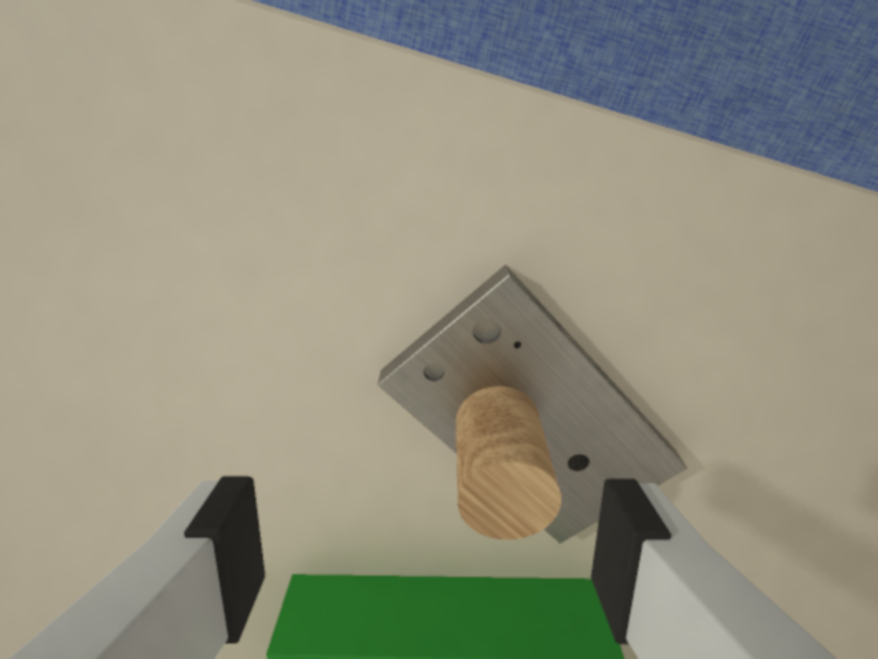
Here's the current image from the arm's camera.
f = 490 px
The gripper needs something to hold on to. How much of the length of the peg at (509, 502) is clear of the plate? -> ~5.9 cm
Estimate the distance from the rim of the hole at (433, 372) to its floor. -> ~0.4 cm
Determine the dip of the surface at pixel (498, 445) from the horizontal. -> ~90°
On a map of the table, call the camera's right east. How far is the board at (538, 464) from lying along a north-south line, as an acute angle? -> ~46°
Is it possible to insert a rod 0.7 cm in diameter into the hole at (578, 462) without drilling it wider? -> yep
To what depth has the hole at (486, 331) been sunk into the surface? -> ~0.5 cm
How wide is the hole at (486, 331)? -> ~1.4 cm
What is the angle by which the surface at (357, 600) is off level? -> ~90°
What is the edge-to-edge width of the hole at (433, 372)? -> ~1.1 cm
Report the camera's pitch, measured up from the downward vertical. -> ~26°
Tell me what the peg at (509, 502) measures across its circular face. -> ~4.6 cm
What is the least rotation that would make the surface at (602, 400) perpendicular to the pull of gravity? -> ~0°
